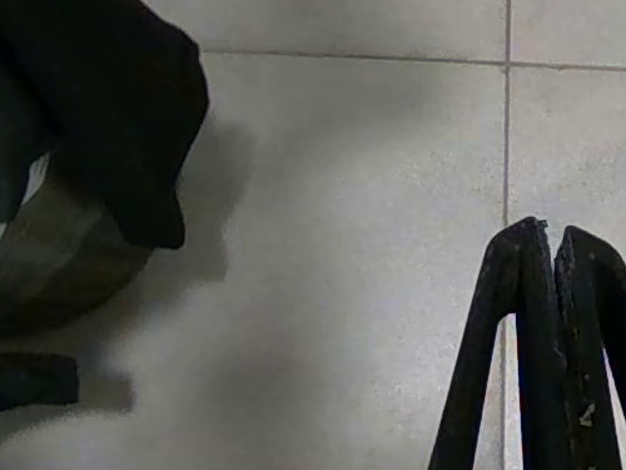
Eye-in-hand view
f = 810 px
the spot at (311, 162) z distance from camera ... 72.2 cm
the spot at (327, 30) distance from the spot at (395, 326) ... 28.5 cm
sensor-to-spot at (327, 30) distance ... 76.2 cm
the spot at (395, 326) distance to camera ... 66.4 cm
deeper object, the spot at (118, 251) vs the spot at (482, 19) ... the spot at (482, 19)
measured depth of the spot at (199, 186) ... 72.9 cm
